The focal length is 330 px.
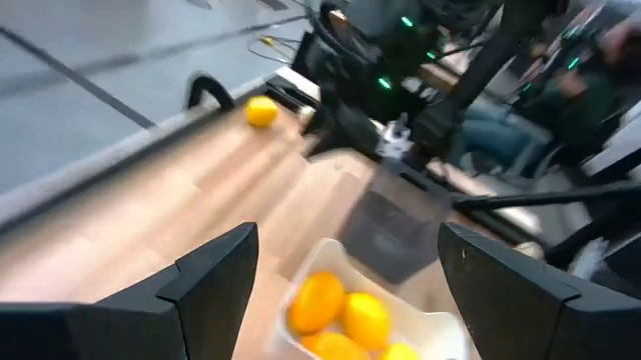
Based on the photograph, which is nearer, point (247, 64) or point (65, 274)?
point (65, 274)

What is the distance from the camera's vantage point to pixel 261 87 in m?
0.714

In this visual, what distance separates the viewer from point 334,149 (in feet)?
1.389

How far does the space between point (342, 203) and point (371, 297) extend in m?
0.226

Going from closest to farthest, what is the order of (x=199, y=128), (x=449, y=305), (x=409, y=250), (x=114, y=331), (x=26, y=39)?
(x=114, y=331)
(x=409, y=250)
(x=449, y=305)
(x=199, y=128)
(x=26, y=39)

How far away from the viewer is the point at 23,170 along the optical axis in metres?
1.317

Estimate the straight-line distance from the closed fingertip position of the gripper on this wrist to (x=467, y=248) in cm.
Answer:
3.6

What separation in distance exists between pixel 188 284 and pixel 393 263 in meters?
0.426

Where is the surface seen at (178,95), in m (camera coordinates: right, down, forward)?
(-0.935, -0.569, 2.096)

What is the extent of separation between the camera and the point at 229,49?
9.245 feet

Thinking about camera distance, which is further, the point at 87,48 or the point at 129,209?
the point at 87,48

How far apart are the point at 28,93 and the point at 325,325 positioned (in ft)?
6.706

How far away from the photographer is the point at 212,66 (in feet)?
8.251

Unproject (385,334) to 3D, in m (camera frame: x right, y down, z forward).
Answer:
(0.067, 0.162, 0.345)

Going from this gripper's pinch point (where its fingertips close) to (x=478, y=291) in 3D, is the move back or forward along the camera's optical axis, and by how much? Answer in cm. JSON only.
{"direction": "back", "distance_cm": 2.6}

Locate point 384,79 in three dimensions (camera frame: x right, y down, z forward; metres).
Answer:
(0.073, -0.123, 0.386)

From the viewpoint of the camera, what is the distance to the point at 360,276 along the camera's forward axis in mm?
400

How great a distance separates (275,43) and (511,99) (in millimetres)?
2354

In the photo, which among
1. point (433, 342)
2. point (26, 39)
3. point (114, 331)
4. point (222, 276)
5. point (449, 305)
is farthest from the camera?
point (26, 39)

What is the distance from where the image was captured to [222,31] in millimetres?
3015

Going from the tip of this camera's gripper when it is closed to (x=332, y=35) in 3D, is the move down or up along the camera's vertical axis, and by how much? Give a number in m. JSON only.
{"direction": "up", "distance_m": 0.189}

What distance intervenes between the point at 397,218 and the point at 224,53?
264.1 cm

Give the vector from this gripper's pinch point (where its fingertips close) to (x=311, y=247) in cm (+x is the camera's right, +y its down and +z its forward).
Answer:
(-2.6, 7.5, 36.4)

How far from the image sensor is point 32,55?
1.818m

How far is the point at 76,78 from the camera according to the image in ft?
5.990

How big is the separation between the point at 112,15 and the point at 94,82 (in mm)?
963

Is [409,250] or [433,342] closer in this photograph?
[433,342]
